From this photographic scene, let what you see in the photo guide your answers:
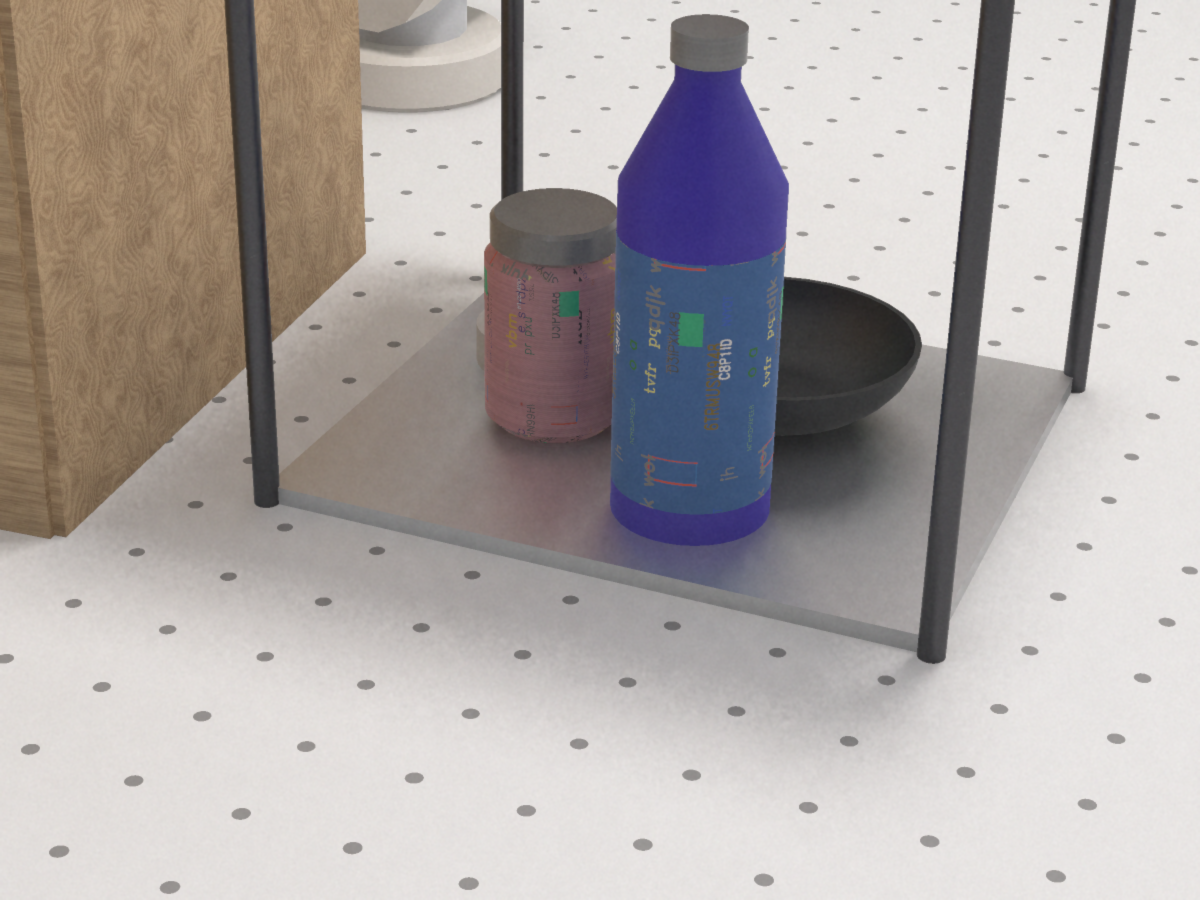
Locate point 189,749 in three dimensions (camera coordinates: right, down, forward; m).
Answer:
(-0.149, 0.108, 0.843)

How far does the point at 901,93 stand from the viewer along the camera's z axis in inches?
58.29

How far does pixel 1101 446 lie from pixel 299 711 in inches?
15.98

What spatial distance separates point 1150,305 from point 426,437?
15.79 inches

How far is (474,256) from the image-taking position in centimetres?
124.0

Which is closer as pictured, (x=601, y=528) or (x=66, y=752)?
(x=66, y=752)

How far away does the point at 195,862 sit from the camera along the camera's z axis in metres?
0.79

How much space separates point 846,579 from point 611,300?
0.547 ft

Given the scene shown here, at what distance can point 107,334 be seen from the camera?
0.98 m

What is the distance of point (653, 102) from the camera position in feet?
4.78

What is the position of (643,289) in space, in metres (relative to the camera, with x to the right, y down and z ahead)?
(0.017, -0.063, 0.916)

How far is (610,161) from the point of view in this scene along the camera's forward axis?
1.37 meters

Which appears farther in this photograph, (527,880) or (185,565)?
(185,565)

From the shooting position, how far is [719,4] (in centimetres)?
163.8

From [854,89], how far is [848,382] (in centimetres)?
45.0

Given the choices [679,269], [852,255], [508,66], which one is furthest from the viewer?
[852,255]

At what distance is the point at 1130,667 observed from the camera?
902mm
